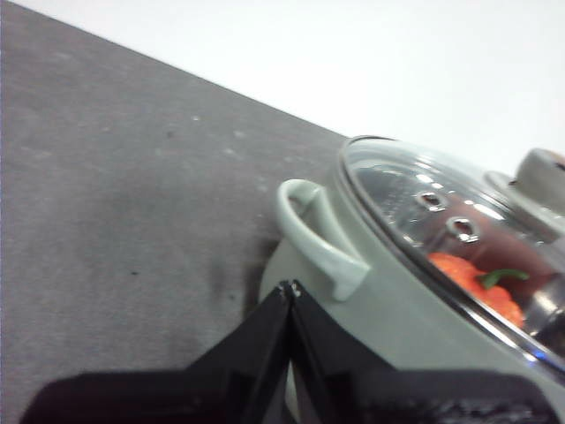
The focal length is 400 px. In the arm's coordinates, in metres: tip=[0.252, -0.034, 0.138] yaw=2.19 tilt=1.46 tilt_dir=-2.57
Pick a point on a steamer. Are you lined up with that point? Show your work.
Steamer: pixel (388, 291)
Going straight down, the gripper lands: below the image
Offset right in the image ≈ 0.056 m
Offset up in the image ≈ 0.045 m
Image right, in the arm's axes = (cos(yaw), sin(yaw)) = (cos(2.19), sin(2.19)) = (-0.580, 0.814)
Image up, in the arm's axes = (-sin(yaw), cos(yaw)) = (-0.814, -0.580)
Move = offset right × image right + offset up × image up = 0.056 × (-0.580, 0.814) + 0.045 × (-0.814, -0.580) = (-0.069, 0.019) m
Goal = tip + move = (0.252, -0.034) + (-0.069, 0.019) = (0.183, -0.015) m
Distance to move = √((-0.069)² + 0.019²) = 0.072 m
Lined up (within 0.02 m)? 0.072 ≥ 0.02, so no
